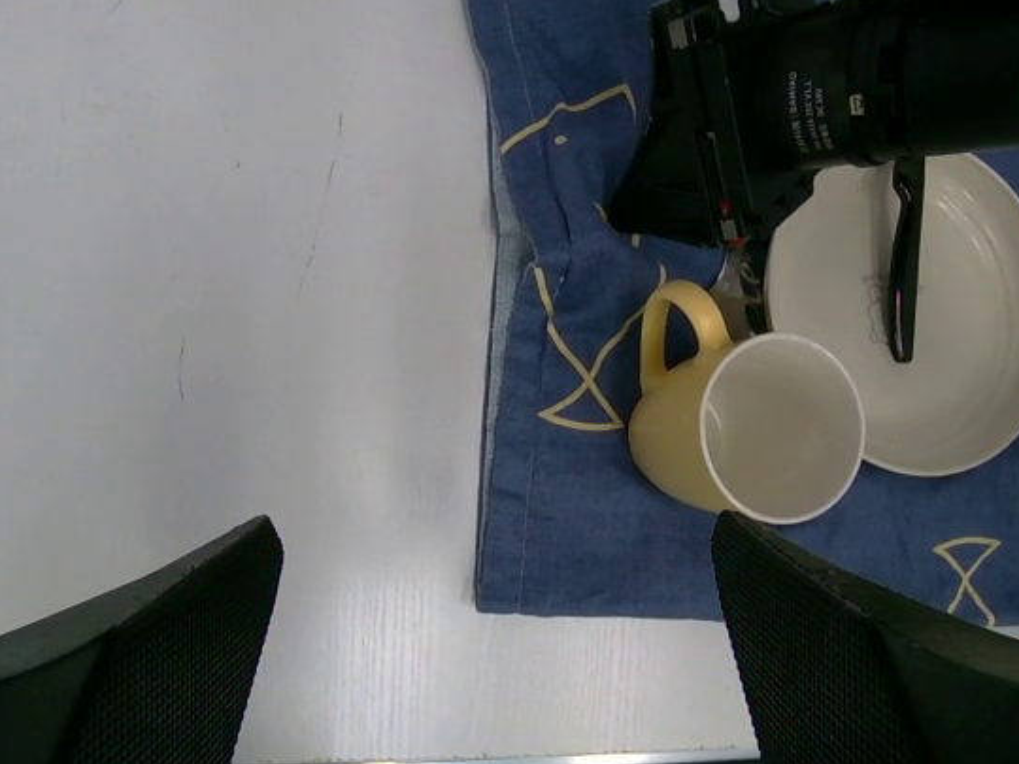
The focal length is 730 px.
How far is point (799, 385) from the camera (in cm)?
33.2
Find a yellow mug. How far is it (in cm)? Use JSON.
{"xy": [750, 429], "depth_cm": 36.3}
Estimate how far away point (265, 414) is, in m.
0.357
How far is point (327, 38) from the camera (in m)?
0.370
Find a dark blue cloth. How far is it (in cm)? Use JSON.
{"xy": [997, 542], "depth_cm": 43.6}
